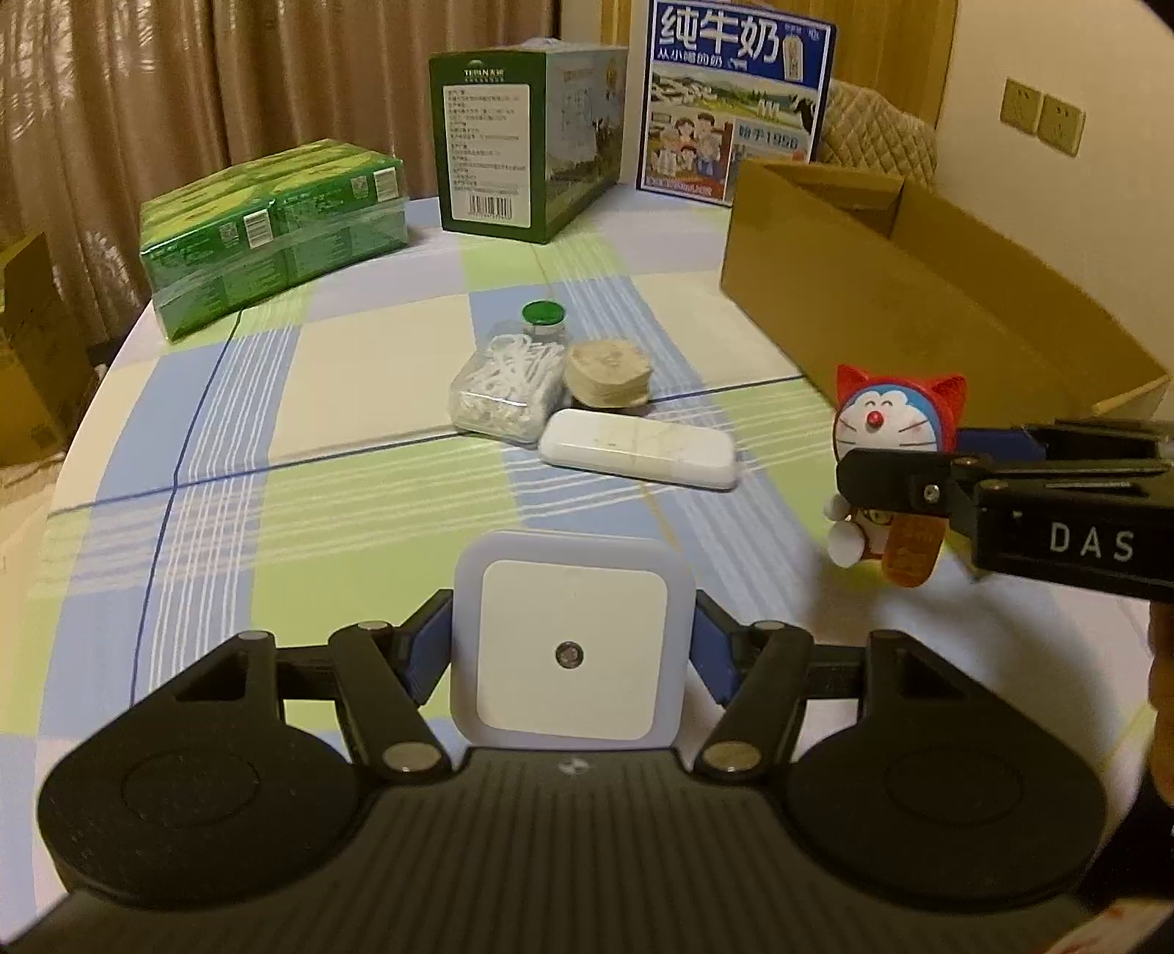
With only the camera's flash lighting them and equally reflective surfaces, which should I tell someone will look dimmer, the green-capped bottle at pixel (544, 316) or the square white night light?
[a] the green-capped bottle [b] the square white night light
a
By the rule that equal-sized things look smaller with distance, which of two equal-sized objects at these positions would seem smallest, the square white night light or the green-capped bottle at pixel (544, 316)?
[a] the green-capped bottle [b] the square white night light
a
